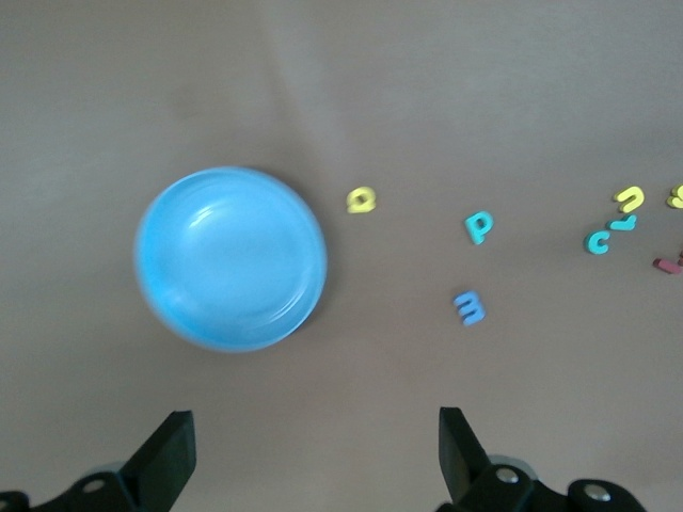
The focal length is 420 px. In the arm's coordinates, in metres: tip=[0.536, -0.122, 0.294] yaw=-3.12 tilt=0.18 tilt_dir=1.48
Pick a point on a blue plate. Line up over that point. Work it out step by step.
Blue plate: pixel (231, 256)
Spot straight below the gripper: (340, 245)
Error right in the picture ≈ -0.119 m
Error up in the picture ≈ -0.009 m
Picture right, in the arm's axes = (cos(yaw), sin(yaw)) = (cos(-3.12), sin(-3.12)) = (-1.000, -0.022)
Picture up, in the arm's axes = (-sin(yaw), cos(yaw)) = (0.022, -1.000)
Move = error right × picture right + error up × picture up = -0.119 × (-1.000, -0.022) + (-0.009) × (0.022, -1.000) = (0.119, 0.012) m
Target = tip + move = (0.536, -0.122) + (0.119, 0.012) = (0.655, -0.110) m
Distance to move = √(0.119² + 0.012²) = 0.120 m
Already lined up (within 0.02 m)? 0.120 ≥ 0.02, so no
